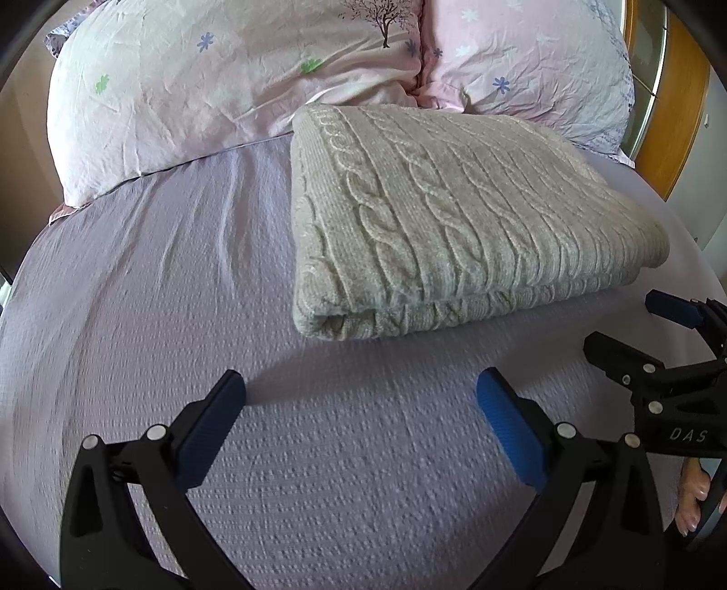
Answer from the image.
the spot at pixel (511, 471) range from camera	8 centimeters
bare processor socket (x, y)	no bare processor socket visible
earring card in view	nope
